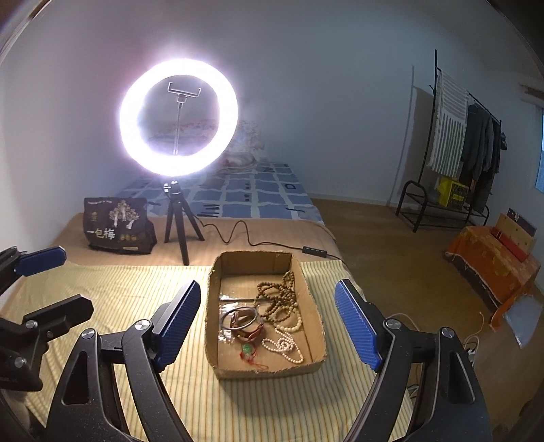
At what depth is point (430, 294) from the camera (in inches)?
33.55

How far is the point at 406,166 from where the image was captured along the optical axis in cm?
174.6

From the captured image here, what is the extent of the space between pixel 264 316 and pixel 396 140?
2033 millimetres

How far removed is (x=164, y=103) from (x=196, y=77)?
8.7cm

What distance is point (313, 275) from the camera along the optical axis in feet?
1.595

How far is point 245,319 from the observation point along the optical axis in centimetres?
36.3

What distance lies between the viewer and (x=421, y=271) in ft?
3.376

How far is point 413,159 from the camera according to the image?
5.597 feet

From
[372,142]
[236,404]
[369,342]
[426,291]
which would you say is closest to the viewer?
[369,342]

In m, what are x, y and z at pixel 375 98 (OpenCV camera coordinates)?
(0.967, -1.145, 1.433)

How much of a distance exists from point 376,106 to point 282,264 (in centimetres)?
180.2

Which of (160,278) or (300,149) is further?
(300,149)

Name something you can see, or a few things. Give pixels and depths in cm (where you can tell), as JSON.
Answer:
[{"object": "yellow striped cloth", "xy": [119, 289], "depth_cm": 37.6}, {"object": "black printed bag", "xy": [117, 226], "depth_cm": 46.7}, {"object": "shallow cardboard box", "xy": [315, 316], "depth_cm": 32.5}, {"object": "lit ring light", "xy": [179, 117]}]

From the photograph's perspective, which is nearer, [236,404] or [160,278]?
[236,404]

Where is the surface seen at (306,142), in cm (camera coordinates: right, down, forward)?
(32.6, -70.4, 164.9)

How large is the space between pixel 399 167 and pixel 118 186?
2.335m

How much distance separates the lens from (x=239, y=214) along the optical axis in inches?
30.63

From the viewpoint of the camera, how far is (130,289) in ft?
1.252
